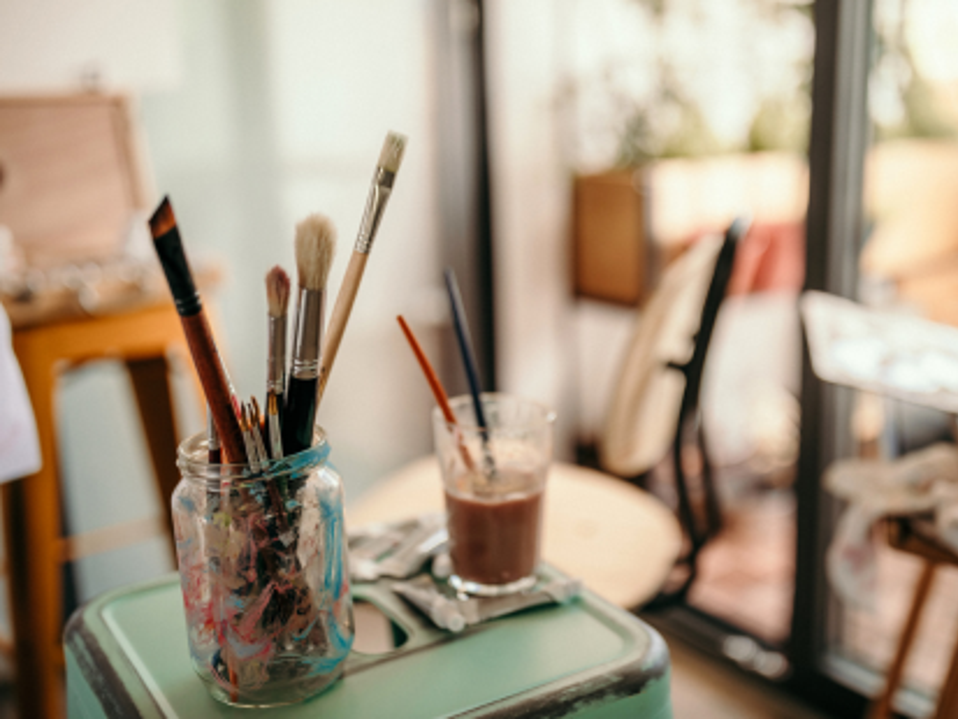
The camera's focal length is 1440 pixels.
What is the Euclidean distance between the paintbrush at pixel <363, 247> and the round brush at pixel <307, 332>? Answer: They're about 5.7 cm apart.
